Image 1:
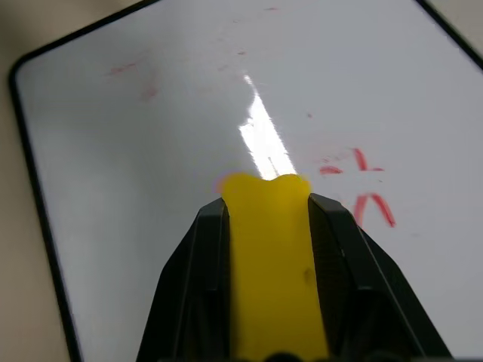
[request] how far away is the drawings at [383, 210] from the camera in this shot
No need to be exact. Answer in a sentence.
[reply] Relative to the camera, the drawings at [383, 210] sit at a depth of 5 in.
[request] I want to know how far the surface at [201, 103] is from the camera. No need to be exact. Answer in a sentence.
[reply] The surface at [201, 103] is at a depth of 5 in.
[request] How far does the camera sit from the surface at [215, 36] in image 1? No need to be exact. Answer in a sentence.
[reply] The range from the camera to the surface at [215, 36] in image 1 is 6 in.
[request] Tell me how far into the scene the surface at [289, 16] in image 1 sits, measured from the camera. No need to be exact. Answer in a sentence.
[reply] The depth of the surface at [289, 16] in image 1 is 6 in.
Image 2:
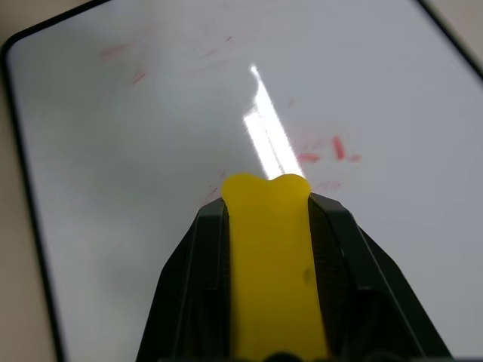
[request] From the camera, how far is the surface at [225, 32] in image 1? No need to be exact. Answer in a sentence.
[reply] The depth of the surface at [225, 32] in image 1 is 6 in.
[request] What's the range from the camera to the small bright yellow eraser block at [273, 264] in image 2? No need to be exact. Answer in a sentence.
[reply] The small bright yellow eraser block at [273, 264] in image 2 lies at roughly 3 in from the camera.
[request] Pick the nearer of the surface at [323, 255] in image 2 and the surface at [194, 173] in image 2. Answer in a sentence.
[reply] Checking the surface at [323, 255] in image 2 against the surface at [194, 173] in image 2, the one with less depth is the surface at [323, 255] in image 2.
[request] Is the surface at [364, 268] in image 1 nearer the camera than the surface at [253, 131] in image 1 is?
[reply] yes
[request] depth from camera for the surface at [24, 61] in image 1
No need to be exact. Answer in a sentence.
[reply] From the lens, the surface at [24, 61] in image 1 is about 6 in away.
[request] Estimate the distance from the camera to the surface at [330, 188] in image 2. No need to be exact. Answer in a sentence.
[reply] Along the camera's viewing axis, the surface at [330, 188] in image 2 is 5 in out.
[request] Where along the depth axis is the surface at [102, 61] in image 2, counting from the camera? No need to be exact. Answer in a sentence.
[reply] Looking through the camera, the surface at [102, 61] in image 2 is about 6 in away.
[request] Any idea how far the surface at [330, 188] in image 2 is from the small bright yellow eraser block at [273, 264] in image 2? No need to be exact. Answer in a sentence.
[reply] The Euclidean distance from the surface at [330, 188] in image 2 to the small bright yellow eraser block at [273, 264] in image 2 measures 2 in.
